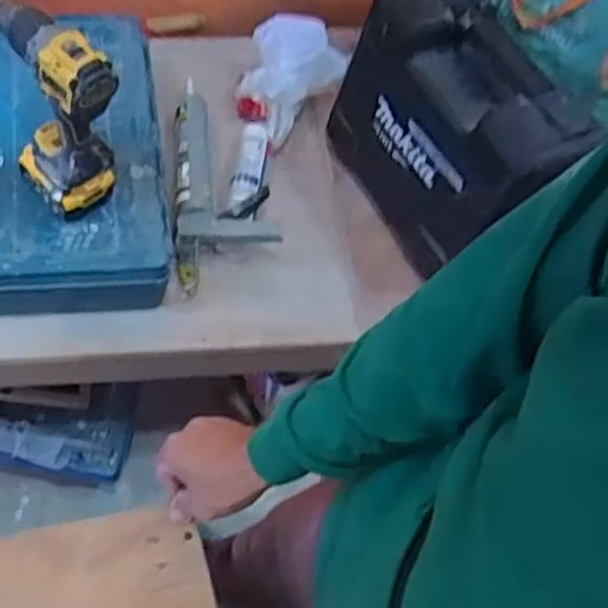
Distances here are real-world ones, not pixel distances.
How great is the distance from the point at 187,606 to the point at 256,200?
58.5 centimetres

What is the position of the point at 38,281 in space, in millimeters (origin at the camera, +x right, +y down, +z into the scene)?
(-341, -28, 889)

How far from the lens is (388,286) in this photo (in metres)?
1.093

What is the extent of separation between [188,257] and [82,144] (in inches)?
9.87

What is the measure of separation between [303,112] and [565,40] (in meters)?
0.380

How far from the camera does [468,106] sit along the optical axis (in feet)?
3.202

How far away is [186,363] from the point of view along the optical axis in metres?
1.051

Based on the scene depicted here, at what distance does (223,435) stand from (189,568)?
0.146 m

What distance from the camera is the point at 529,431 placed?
315 mm

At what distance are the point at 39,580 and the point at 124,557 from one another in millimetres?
80

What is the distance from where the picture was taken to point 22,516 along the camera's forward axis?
1376mm

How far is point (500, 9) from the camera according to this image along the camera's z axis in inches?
41.42

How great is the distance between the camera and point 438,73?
975 mm

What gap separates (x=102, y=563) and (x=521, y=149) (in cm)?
64.6

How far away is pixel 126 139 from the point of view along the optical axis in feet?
3.383

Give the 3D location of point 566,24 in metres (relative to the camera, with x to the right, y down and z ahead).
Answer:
(0.314, -0.350, 1.031)

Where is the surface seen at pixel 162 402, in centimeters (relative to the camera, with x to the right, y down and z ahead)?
(-30.3, 20.8, 150.4)

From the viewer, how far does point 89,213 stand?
37.04 inches
